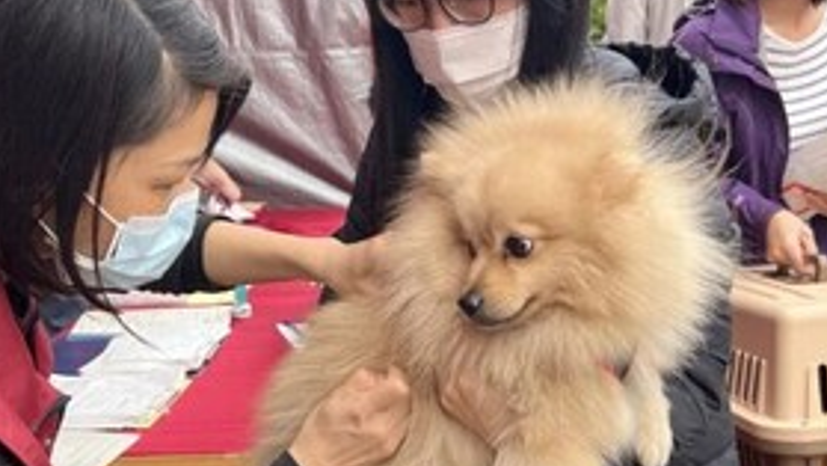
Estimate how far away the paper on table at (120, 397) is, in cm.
267.0
